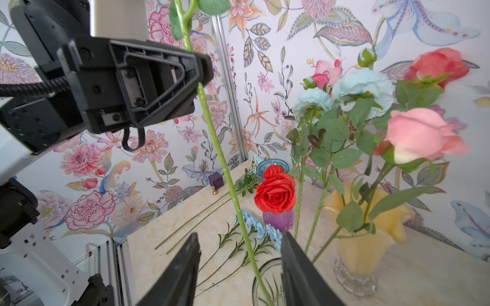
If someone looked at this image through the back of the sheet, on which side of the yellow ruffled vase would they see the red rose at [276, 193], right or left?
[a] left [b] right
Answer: [b] right
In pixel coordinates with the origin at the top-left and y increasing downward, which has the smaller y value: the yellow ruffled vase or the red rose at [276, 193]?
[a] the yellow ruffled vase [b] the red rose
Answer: [b] the red rose
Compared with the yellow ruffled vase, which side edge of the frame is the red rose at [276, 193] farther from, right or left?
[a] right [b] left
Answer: [a] right
